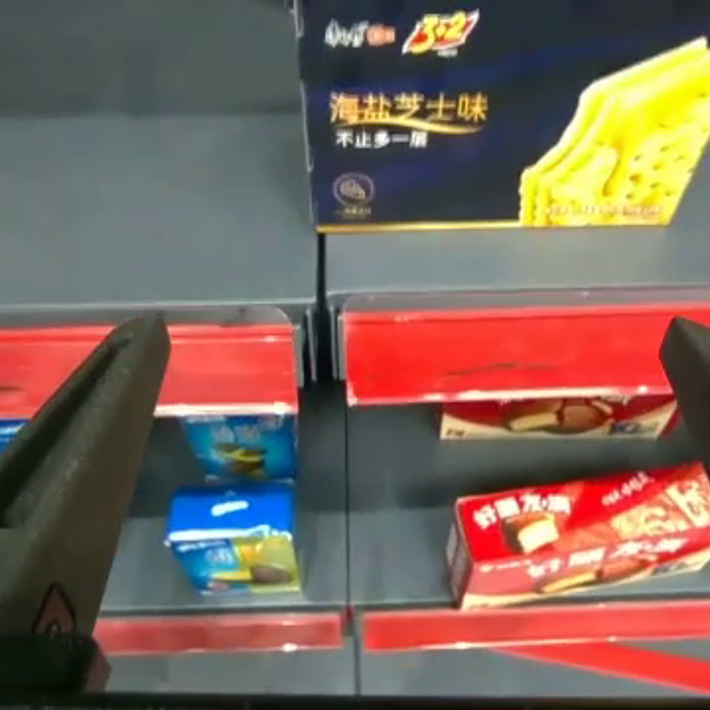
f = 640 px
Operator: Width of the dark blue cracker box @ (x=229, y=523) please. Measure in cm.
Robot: 9.0 cm
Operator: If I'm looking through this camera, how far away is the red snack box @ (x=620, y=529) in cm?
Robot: 47.0 cm
